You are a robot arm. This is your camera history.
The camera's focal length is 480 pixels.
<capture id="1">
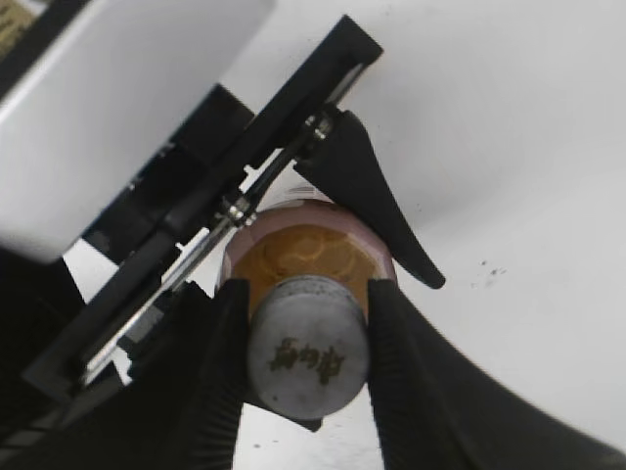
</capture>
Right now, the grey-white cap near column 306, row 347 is 15 mm from the gripper tips.
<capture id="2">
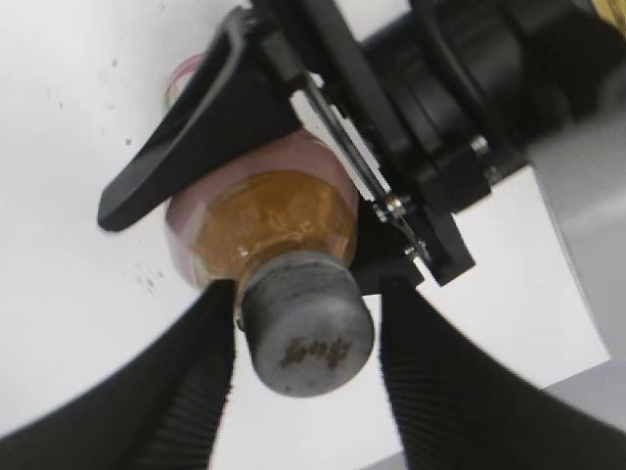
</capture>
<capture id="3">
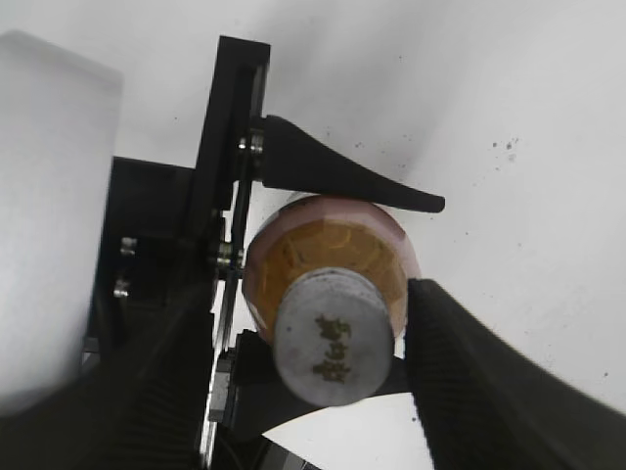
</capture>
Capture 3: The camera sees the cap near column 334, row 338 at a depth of 115 mm.
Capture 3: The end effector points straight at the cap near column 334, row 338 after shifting 5 mm to the right and 1 mm down.
